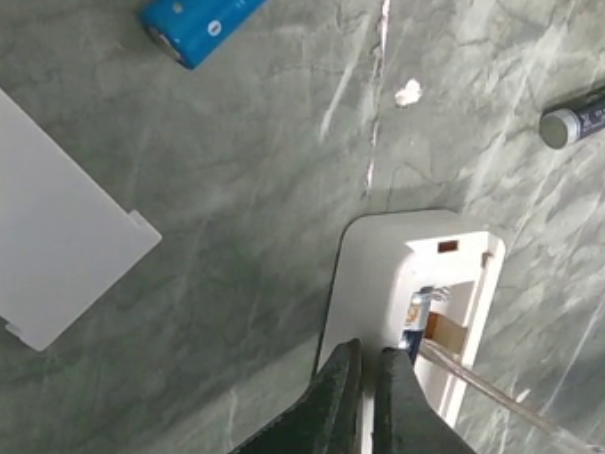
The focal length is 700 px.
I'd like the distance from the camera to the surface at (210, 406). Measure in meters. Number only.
0.150
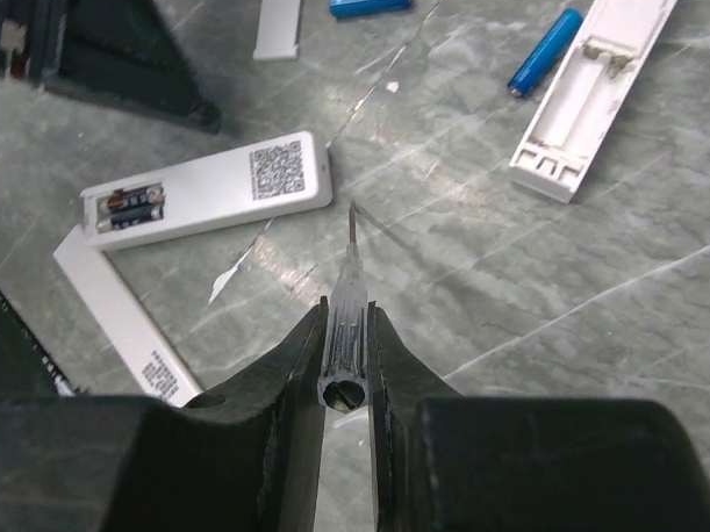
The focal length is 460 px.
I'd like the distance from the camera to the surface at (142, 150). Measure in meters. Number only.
0.281
